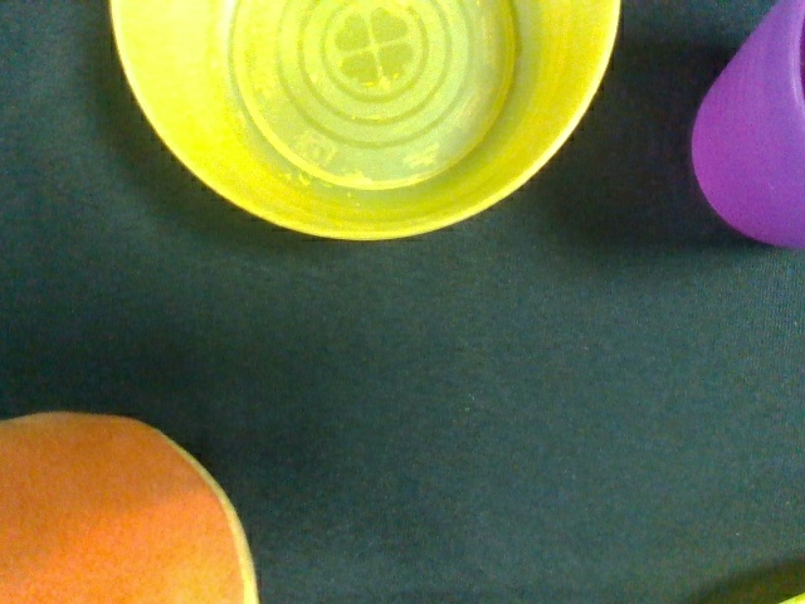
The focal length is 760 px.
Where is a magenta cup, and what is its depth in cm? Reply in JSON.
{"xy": [761, 140], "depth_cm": 18.2}
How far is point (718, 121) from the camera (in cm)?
20.4
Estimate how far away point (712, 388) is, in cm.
22.4
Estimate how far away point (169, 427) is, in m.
0.228
